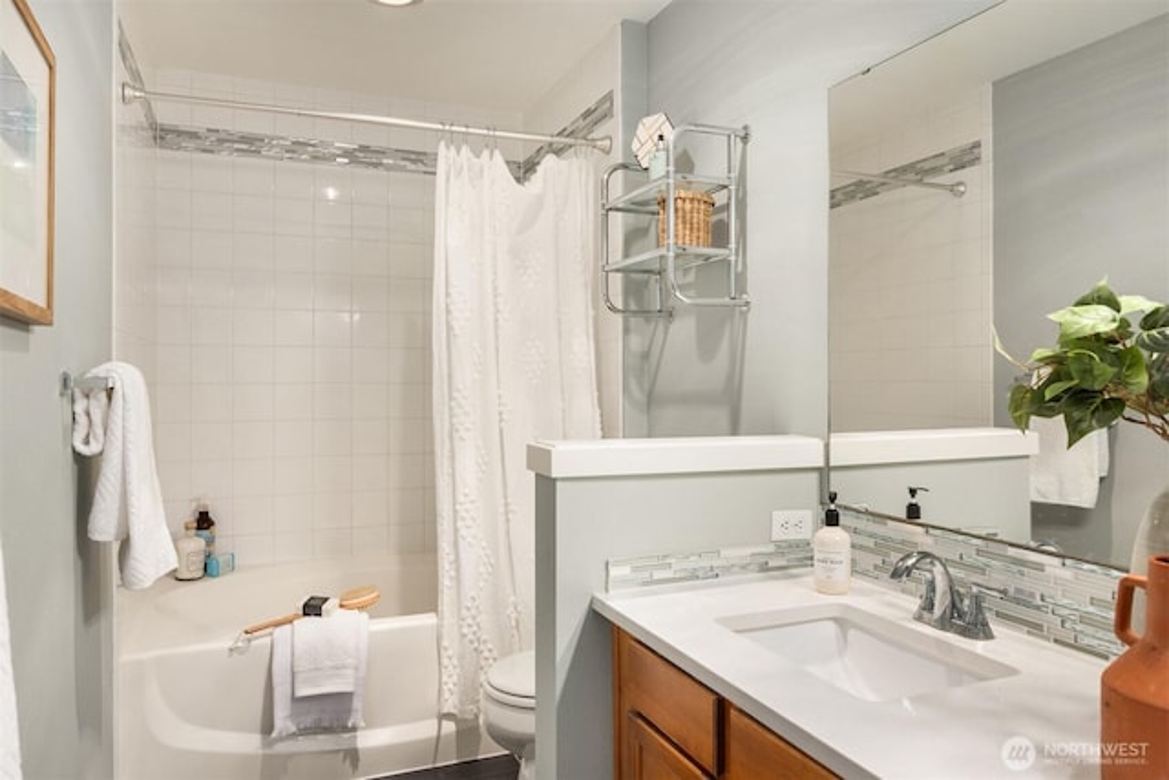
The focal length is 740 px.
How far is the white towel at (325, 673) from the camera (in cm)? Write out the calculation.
Edges: (333, 609), (333, 733)
True size: about 37.5 cm
Size in pixels = 733 - 609 = 124 px
Depth = focal length * true size / size in pixels = 740 * 37.5 / 124 = 223.8 cm
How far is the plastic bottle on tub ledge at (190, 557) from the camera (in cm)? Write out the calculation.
Edges: (192, 527), (189, 581)
True size: about 21.3 cm
Size in pixels = sqrt((192 - 189)^2 + (581 - 527)^2) = 54 px
Depth = focal length * true size / size in pixels = 740 * 21.3 / 54 = 291.9 cm
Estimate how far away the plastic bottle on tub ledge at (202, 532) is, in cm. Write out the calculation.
Edges: (195, 500), (213, 554)
True size: about 23.4 cm
Size in pixels = sqrt((213 - 195)^2 + (554 - 500)^2) = 57 px
Depth = focal length * true size / size in pixels = 740 * 23.4 / 57 = 303.8 cm
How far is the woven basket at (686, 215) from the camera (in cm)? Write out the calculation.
Edges: (686, 189), (686, 247)
True size: about 15.7 cm
Size in pixels = 247 - 189 = 58 px
Depth = focal length * true size / size in pixels = 740 * 15.7 / 58 = 200.3 cm
